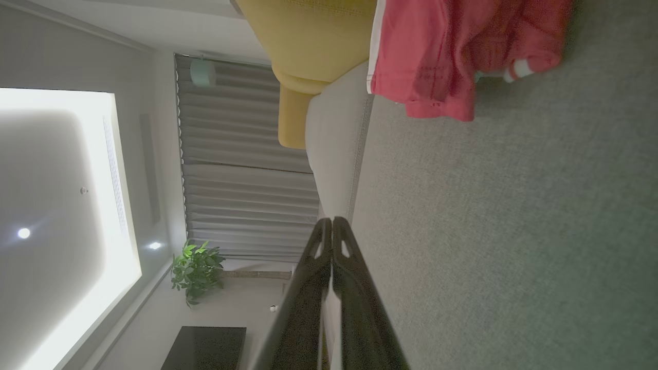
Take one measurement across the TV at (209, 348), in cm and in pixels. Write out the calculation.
Physical size ≈ 76.2 cm
Edge pixels: (171, 348), (241, 348)
Size in pixels = 241 - 171 = 70 px
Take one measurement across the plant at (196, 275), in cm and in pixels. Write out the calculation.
Physical size ≈ 79.0 cm
Edge pixels: (195, 304), (199, 246)
Size in pixels = √((199 - 195)² + (304 - 246)²) = 58 px
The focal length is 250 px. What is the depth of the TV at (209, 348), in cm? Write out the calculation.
Depth = focal length · physical size / size in pixels = 250 · 76.2 / 70 = 272.1 cm
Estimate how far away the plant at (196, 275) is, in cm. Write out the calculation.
Depth = focal length · physical size / size in pixels = 250 · 79.0 / 58 = 340.5 cm
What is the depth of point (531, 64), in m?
0.120
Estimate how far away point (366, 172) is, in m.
0.385
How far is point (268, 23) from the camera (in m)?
0.556
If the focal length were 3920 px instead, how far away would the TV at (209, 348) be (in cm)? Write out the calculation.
Depth = focal length · physical size / size in pixels = 3920 · 76.2 / 70 = 4267.2 cm
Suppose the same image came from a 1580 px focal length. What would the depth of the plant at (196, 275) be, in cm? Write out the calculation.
Depth = focal length · physical size / size in pixels = 1580 · 79.0 / 58 = 2152.1 cm
